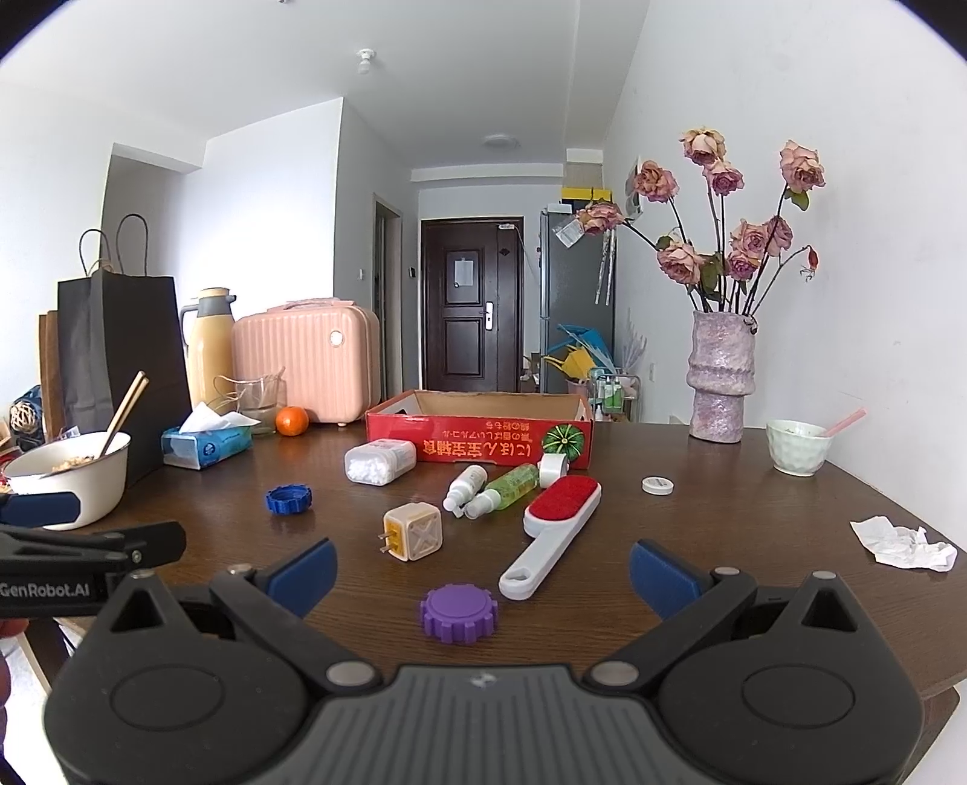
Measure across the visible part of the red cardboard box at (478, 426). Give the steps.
Actual span ≈ 32.1 cm
Edge pixels: (366, 422), (592, 432)
Span in pixels = √((592 - 366)² + (432 - 422)²) = 226 px
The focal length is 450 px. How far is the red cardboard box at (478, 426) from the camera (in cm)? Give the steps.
Depth = focal length × actual span / span in pixels = 450 × 32.1 / 226 = 63.9 cm
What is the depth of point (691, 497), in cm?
51.2
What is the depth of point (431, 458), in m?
0.65
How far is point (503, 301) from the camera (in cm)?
486.7
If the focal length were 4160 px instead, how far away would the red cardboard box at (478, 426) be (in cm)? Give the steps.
Depth = focal length × actual span / span in pixels = 4160 × 32.1 / 226 = 590.9 cm
